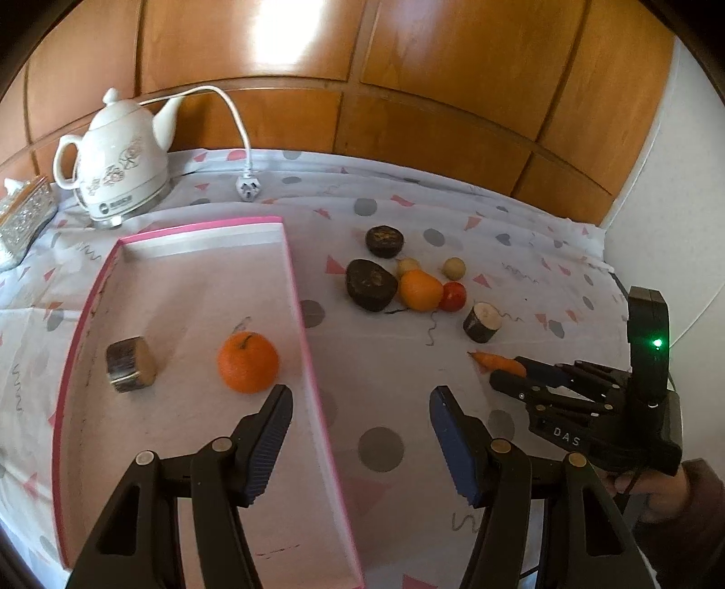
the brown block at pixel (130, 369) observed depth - 12.6 cm.
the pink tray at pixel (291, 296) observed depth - 20.5 cm.
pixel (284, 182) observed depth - 36.8 cm.
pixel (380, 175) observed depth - 43.6 cm.
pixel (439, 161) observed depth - 44.6 cm.
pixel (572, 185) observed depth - 47.0 cm.
